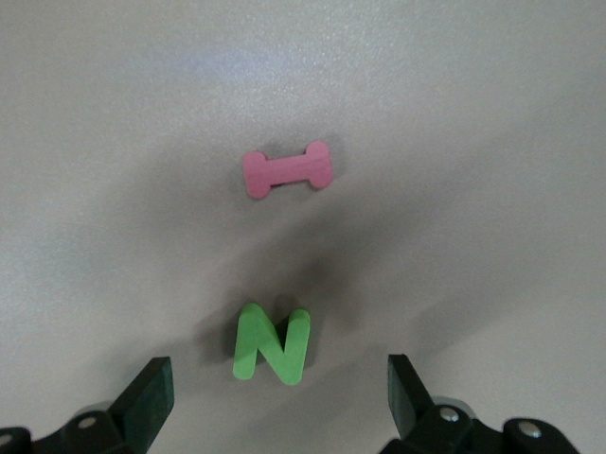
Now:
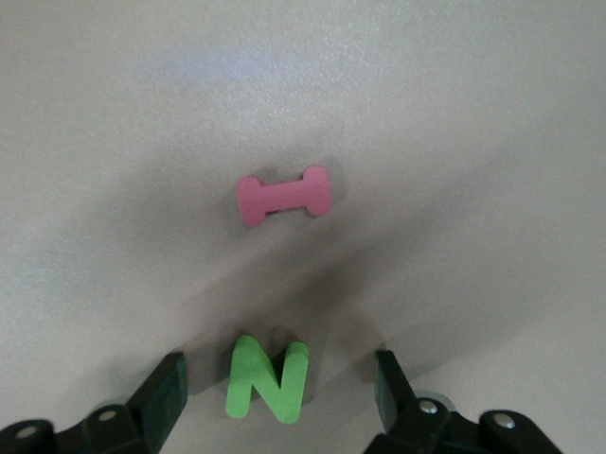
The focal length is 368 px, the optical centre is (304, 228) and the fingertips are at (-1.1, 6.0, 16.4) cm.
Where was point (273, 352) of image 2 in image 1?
[277, 317]
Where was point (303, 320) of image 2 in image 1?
[306, 288]
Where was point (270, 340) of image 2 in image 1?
[274, 308]
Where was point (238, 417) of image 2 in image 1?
[244, 379]
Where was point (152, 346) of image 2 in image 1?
[157, 328]
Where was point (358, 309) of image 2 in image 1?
[358, 279]
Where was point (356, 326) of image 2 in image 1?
[356, 296]
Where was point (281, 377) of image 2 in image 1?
[285, 342]
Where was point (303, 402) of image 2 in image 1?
[305, 366]
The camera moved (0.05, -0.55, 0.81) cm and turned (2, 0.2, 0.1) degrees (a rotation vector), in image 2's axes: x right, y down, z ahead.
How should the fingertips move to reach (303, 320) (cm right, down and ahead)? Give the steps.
Same point in image 1: (306, 288)
Lens distortion: small
Corrected for the turn = (306, 288) rotated by (-2, -0.2, -0.1) degrees = (305, 301)
Disparity in y = 301 − 320 = -19 px
Pixels from centre = 301 − 228 = 73 px
Depth = (focal length × move down − pixels from centre × move ahead) ÷ disparity = (368 × (-0.55) − 73 × 0.81) ÷ (-19) = (-202.4 − 59.13) ÷ (-19) = -261.53 ÷ (-19) = 13.8 cm
Right of the camera = (x − centre x) × depth ÷ focal length = (303 − 304) × 13.8 ÷ 368 = 0.0 cm
Down from the camera = (y − centre y) × depth ÷ focal length = (320 − 228) × 13.8 ÷ 368 = 3.5 cm
From the fingertips = (right, down, depth) − fingertips = (0.0, 3.5, 13.8) − (-1.1, 6.0, 16.4) = (1.1, -2.5, -2.6) cm
Is that point where the fingertips would close? no
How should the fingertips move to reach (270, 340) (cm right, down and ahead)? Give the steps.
Same point in image 1: (274, 308)
Lens distortion: small
Corrected for the turn = (274, 308) rotated by (-2, -0.2, -0.1) degrees = (273, 322)
Disparity in y = 322 − 340 = -18 px
Pixels from centre = 322 − 228 = 94 px
Depth = (focal length × move down − pixels from centre × move ahead) ÷ disparity = (368 × (-0.55) − 94 × 0.81) ÷ (-18) = (-202.4 − 76.14) ÷ (-18) = -278.54 ÷ (-18) = 15.5 cm
Right of the camera = (x − centre x) × depth ÷ focal length = (270 − 304) × 15.5 ÷ 368 = -1.4 cm
Down from the camera = (y − centre y) × depth ÷ focal length = (340 − 228) × 15.5 ÷ 368 = 4.7 cm
From the fingertips = (right, down, depth) − fingertips = (-1.4, 4.7, 15.5) − (-1.1, 6.0, 16.4) = (-0.3, -1.3, -0.9) cm
Is that point where the fingertips would close? maybe
